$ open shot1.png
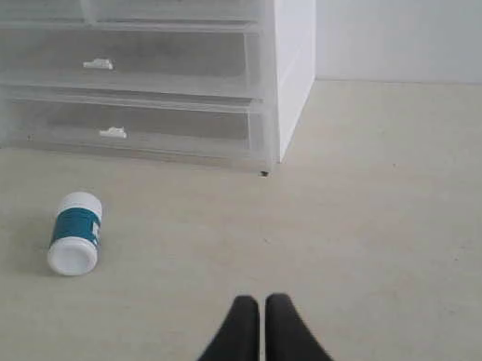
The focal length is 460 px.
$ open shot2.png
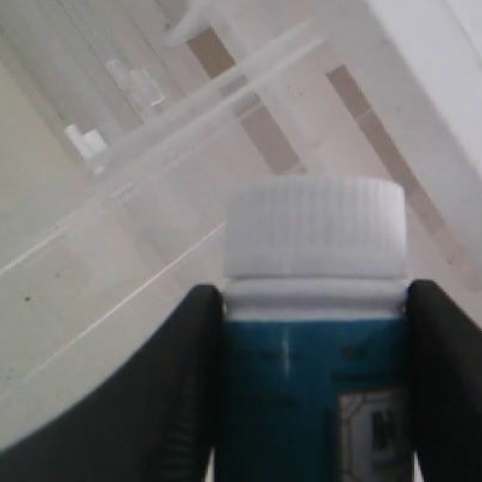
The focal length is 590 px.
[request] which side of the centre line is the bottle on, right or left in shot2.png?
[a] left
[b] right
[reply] [b] right
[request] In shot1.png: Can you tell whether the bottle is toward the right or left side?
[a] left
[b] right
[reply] [a] left
